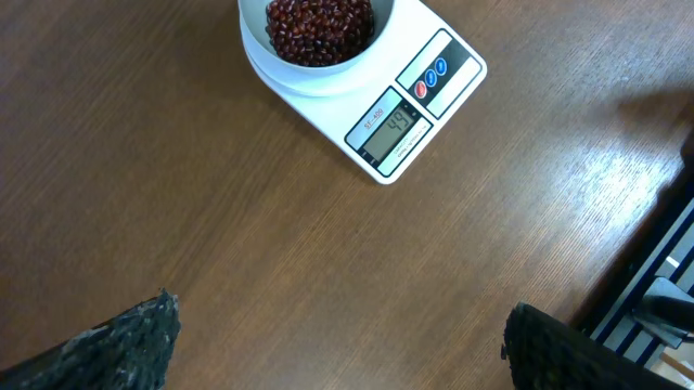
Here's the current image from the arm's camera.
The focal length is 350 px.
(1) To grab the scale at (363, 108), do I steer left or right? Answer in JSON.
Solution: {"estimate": "right"}
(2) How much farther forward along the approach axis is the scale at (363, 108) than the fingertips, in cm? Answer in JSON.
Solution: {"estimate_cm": 25.7}
